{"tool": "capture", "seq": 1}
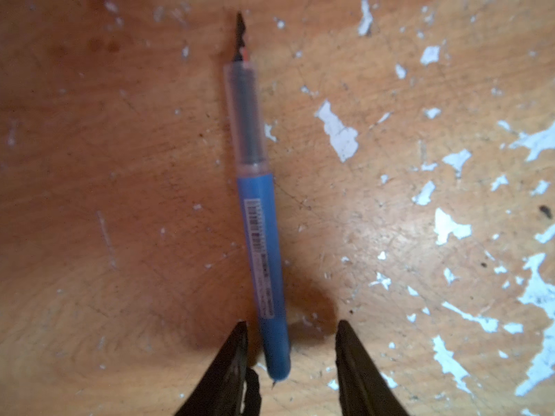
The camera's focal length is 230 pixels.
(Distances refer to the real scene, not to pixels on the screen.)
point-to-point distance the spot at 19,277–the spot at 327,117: 13.1 centimeters
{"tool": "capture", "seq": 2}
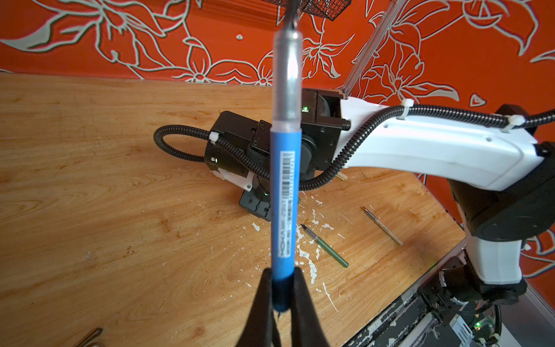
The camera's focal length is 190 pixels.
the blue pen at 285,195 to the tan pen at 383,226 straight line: 52.4 centimeters
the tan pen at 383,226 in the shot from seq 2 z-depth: 50.9 centimeters
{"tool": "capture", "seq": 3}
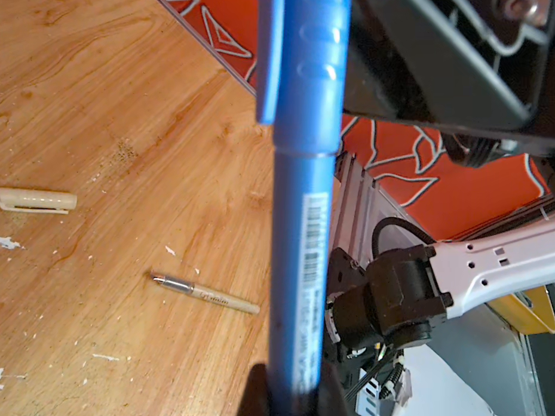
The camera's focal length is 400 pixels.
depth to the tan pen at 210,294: 40.6 centimeters
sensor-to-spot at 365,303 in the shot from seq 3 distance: 46.7 centimeters
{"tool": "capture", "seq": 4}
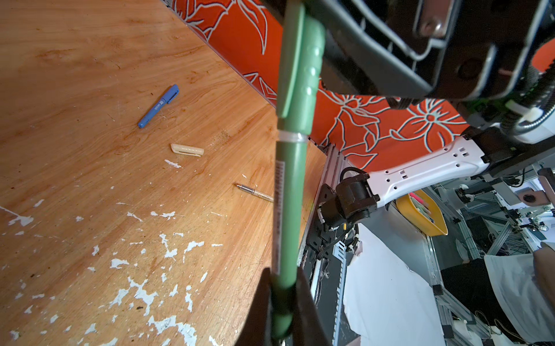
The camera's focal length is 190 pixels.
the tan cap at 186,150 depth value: 37.3 centimeters
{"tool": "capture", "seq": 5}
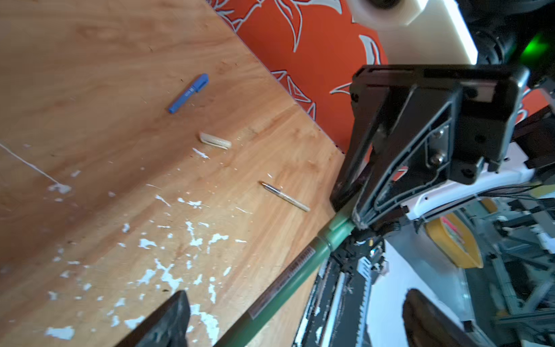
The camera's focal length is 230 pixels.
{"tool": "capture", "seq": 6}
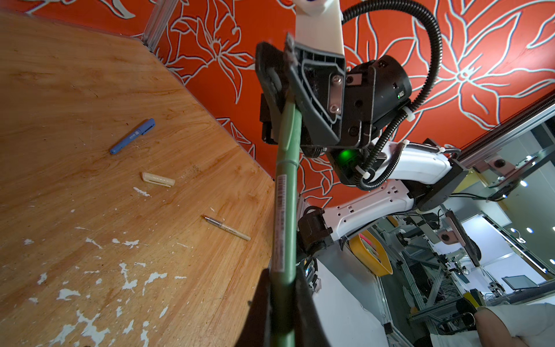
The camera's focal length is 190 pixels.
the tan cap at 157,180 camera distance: 38.0 centimeters
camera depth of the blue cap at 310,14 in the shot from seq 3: 6.4 centimeters
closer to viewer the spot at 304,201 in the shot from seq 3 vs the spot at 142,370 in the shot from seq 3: the spot at 304,201 in the shot from seq 3
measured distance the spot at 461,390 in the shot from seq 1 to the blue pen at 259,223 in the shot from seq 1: 12.5 centimeters
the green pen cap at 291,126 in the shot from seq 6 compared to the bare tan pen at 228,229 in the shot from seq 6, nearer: the green pen cap
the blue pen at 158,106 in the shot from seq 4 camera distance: 38.6 centimeters
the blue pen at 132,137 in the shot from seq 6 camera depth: 39.5 centimeters
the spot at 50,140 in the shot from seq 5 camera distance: 29.8 centimeters
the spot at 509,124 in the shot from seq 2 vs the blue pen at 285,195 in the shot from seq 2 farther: the spot at 509,124 in the shot from seq 2
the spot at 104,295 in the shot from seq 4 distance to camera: 22.8 centimeters
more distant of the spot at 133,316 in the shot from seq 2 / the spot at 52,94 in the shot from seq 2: the spot at 52,94 in the shot from seq 2
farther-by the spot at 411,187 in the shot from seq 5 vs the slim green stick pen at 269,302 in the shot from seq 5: 2.9 centimeters
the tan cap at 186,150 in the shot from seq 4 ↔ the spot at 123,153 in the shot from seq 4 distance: 9.5 centimeters
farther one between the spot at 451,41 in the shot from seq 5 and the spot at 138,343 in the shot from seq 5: the spot at 451,41 in the shot from seq 5
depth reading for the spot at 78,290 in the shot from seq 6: 23.0 centimeters
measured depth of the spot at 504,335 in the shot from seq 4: 63.8 centimeters
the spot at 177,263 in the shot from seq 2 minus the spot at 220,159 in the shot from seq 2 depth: 7.9 centimeters
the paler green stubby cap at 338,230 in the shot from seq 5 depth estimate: 12.6 centimeters
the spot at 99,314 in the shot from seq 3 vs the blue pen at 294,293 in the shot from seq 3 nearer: the blue pen at 294,293 in the shot from seq 3
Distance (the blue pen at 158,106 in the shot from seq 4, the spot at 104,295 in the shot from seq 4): 30.1 centimeters
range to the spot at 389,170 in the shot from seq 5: 12.1 centimeters
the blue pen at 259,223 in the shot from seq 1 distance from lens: 8.0 centimeters
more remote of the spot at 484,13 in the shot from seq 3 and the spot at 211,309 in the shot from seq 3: the spot at 211,309 in the shot from seq 3
